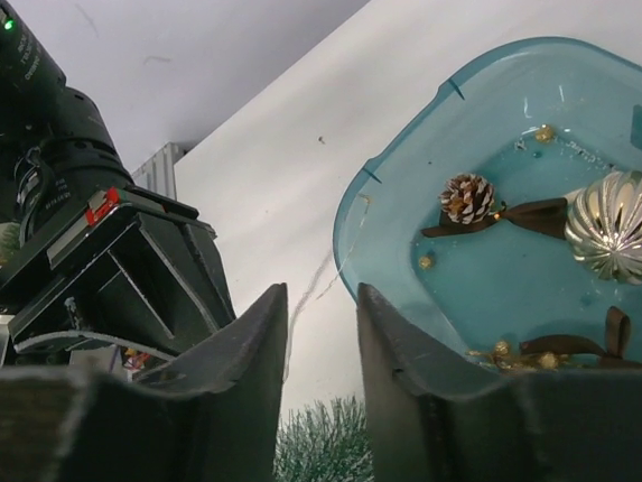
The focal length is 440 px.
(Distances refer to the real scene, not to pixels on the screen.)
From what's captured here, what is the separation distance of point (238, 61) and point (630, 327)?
58.7cm

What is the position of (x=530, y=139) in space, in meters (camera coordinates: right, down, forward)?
(0.187, -0.090, 0.386)

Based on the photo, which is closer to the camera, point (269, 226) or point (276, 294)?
point (276, 294)

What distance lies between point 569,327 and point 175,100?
622 millimetres

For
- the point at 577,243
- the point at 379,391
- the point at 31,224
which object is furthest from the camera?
the point at 577,243

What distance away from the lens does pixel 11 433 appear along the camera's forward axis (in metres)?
0.03

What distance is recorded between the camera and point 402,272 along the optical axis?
42.3cm

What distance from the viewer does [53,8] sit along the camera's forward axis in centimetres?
53.2

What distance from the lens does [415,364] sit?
0.08 m

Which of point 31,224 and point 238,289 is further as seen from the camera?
point 238,289

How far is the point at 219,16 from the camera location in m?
0.58

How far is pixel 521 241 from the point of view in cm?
36.7

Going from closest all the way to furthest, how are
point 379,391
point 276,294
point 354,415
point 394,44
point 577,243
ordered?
1. point 379,391
2. point 276,294
3. point 577,243
4. point 354,415
5. point 394,44

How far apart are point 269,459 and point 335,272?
1.254ft

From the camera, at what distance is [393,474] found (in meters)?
0.07

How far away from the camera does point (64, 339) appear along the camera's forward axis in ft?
0.72

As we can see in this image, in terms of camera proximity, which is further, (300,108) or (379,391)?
(300,108)

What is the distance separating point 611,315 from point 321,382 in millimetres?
267

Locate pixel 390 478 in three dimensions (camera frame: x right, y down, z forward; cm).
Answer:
(1.2, 4.0, 7.3)

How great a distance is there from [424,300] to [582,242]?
14.8cm

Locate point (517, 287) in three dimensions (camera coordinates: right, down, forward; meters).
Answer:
(0.162, 0.038, 0.359)

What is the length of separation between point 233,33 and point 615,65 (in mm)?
485

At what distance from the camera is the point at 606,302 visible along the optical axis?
1.046 ft
